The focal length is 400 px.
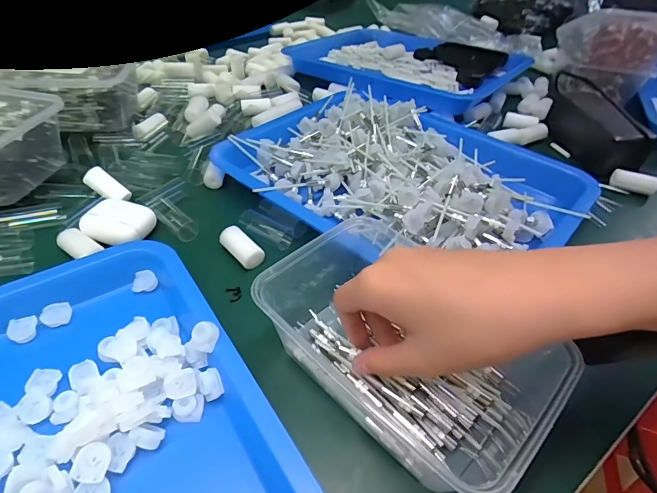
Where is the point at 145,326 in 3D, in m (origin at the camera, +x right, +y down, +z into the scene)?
(-0.126, 0.055, 0.270)

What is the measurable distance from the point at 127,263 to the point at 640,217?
50.7 cm

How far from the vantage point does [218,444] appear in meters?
0.232

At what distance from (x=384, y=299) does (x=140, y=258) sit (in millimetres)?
205

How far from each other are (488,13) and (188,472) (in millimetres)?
1077

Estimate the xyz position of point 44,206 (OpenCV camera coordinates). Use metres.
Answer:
(-0.269, -0.038, 0.367)

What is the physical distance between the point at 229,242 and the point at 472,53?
548 mm

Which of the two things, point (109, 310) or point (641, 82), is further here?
point (641, 82)

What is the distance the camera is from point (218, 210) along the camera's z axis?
1.338 feet

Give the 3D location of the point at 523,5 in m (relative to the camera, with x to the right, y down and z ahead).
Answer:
(0.413, -0.512, 0.871)

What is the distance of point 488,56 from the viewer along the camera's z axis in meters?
0.650

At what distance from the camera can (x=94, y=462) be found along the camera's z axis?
206 mm

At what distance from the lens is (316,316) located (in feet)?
0.966

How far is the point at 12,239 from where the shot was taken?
1.129ft

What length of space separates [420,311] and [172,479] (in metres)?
0.167

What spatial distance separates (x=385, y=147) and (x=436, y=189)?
86 mm

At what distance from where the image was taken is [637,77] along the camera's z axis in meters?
0.580

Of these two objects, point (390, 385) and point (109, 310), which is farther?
point (109, 310)

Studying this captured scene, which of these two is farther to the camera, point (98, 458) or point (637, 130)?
point (637, 130)

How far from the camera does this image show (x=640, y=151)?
18.17 inches

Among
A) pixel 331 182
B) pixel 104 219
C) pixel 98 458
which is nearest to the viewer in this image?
pixel 98 458

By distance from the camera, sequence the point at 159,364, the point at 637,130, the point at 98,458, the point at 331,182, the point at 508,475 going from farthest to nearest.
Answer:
the point at 637,130 → the point at 331,182 → the point at 159,364 → the point at 98,458 → the point at 508,475

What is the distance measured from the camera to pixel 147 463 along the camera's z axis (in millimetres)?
222
